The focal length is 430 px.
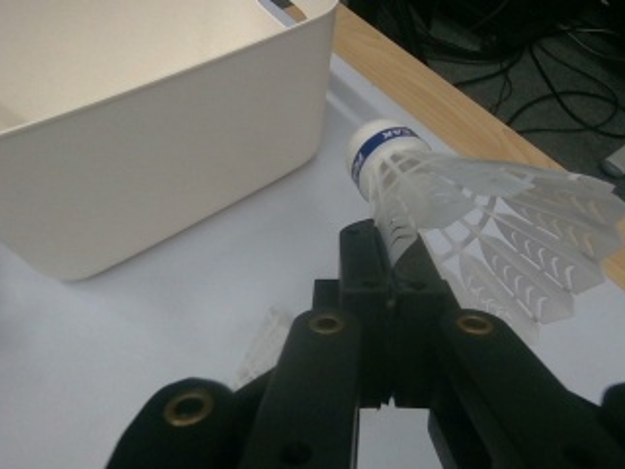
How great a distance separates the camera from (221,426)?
5.5 centimetres

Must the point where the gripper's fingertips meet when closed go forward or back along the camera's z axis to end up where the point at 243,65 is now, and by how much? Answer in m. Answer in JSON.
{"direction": "forward", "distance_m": 0.133}

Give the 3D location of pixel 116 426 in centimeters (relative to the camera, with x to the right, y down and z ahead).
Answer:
(-12.0, 11.8, 26.6)

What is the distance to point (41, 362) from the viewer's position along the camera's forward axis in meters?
0.285

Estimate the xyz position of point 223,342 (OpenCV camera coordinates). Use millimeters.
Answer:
(-61, 75, 296)

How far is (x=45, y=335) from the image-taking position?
0.969 ft

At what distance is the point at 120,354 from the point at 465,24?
1.571 m

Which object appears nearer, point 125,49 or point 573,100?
point 125,49

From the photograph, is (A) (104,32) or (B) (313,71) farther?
(A) (104,32)

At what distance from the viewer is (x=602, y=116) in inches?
55.07

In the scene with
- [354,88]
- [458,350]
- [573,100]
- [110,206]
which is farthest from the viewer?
[573,100]

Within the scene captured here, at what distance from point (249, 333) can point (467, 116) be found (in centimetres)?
33.4

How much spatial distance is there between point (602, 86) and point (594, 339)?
5.173 feet

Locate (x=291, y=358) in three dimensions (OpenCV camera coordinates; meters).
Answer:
(-0.003, 0.019, 0.065)

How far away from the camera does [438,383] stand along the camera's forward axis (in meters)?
0.073

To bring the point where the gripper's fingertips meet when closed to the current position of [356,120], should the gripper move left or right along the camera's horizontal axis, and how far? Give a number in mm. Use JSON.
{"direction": "right", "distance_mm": 29}

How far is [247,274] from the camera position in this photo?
324 millimetres

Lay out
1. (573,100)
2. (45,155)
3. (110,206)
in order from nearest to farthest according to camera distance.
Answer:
1. (45,155)
2. (110,206)
3. (573,100)

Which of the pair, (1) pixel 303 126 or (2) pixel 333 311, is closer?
(2) pixel 333 311

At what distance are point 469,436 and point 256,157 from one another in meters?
0.280

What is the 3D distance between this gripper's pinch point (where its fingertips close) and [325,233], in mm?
234

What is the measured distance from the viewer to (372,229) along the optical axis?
118 mm

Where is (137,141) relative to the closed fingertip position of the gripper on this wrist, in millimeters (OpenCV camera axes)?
(-111, -58, 128)

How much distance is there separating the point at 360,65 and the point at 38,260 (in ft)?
1.272

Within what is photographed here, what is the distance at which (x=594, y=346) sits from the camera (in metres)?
0.301

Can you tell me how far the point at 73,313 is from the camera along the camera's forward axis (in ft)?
0.995

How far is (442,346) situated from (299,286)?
0.253 metres
